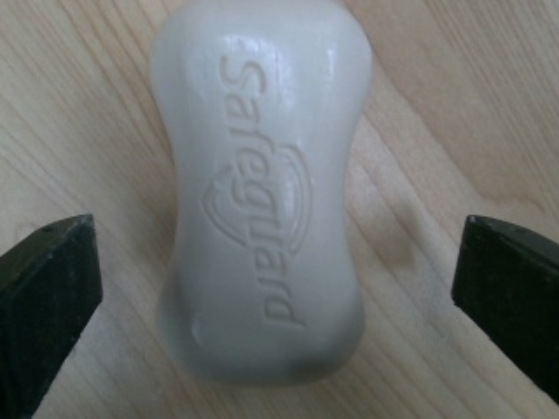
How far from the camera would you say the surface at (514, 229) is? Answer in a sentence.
The range from the camera to the surface at (514, 229) is 82 mm.
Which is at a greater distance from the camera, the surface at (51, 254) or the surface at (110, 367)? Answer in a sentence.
Of the surface at (51, 254) and the surface at (110, 367), the more remote from the camera is the surface at (110, 367).
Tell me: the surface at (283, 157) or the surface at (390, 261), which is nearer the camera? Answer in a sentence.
Of the surface at (283, 157) and the surface at (390, 261), the lower depth value goes to the surface at (283, 157).
